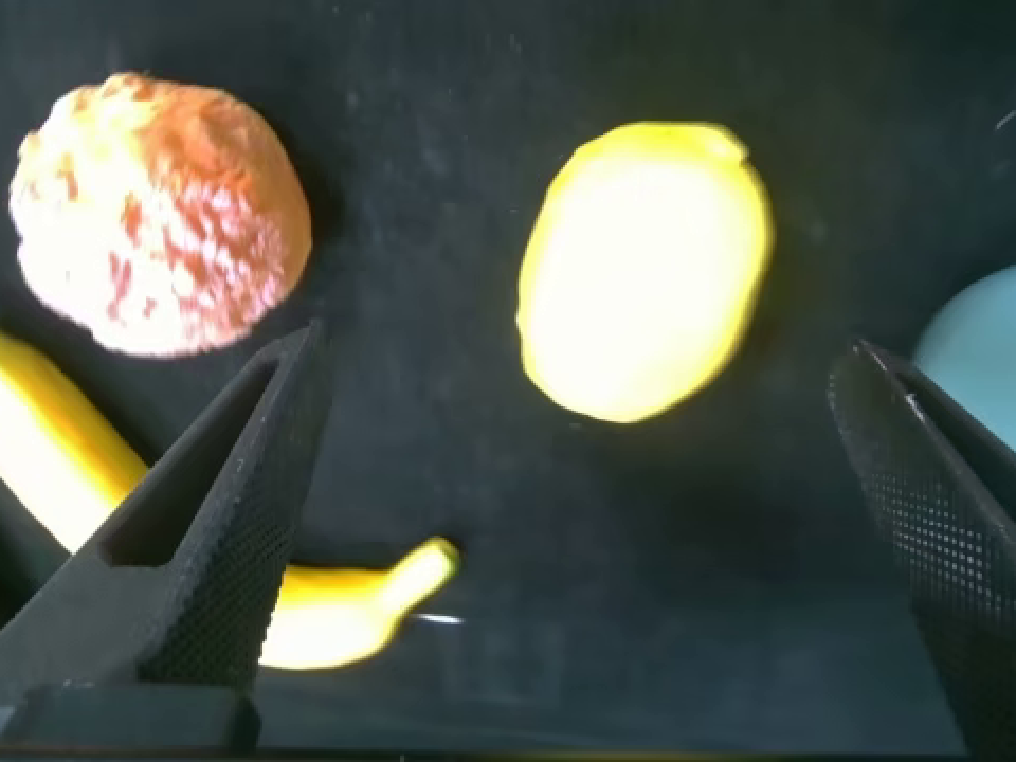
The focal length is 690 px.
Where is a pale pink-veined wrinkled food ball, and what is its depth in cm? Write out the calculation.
Pixel: (157, 197)
Edges: (160, 81), (160, 356)
Apparent size = 356 − 81 = 275 px
True size ≈ 7.1 cm
Depth = focal length × true size ÷ apparent size = 690 × 7.1 ÷ 275 = 17.8 cm
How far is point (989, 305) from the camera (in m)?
0.19
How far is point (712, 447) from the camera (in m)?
0.23
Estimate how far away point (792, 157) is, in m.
0.19
